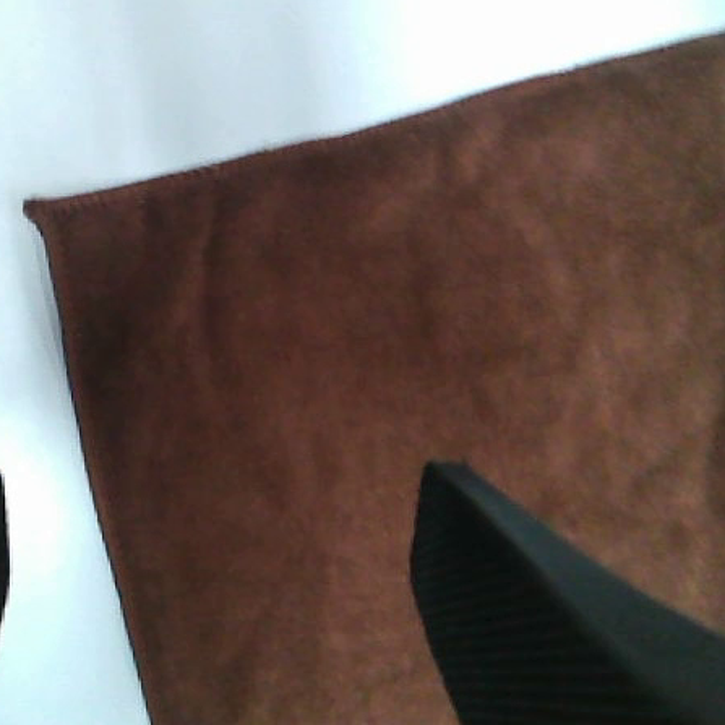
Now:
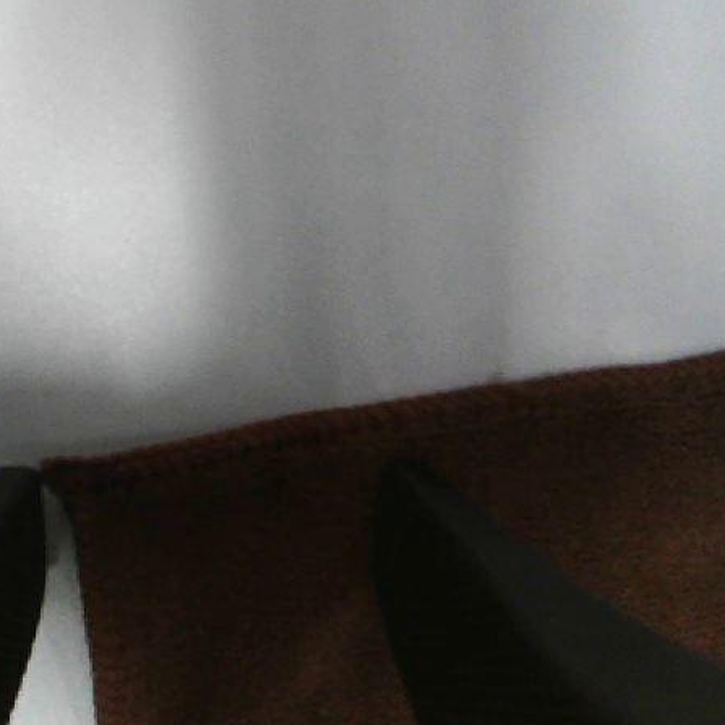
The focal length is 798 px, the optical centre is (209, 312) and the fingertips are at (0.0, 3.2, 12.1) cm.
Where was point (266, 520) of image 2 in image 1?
[148, 233]
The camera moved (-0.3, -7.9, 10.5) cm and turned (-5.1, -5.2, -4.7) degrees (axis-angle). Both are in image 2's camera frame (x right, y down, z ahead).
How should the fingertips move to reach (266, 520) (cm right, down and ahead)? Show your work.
Same point in image 1: (148, 233)
Lens distortion: small
Corrected for the turn = (148, 233) rotated by (5.1, 5.2, 4.7) degrees = (230, 159)
Parallax in y = 159 - 520 = -361 px
Pixels from centre = 159 - 312 = -153 px
Depth = (focal length · move down - pixels from centre · move ahead) / parallax = (798 · (-7.9) - (-153) · 10.5) / (-361) = (-6304.2 - (-1606.5)) / (-361) = -4697.7 / (-361) = 13.0 cm
Right of the camera = (x - centre x) · depth / focal length = (266 - 209) · 13.0 / 798 = 0.9 cm
Down from the camera = (y - centre y) · depth / focal length = (520 - 312) · 13.0 / 798 = 3.4 cm
Offset = (right, down, depth) - fingertips = (0.9, 3.4, 13.0) - (0.0, 3.2, 12.1) = (0.9, 0.2, 0.9) cm
Between the fingers? maybe
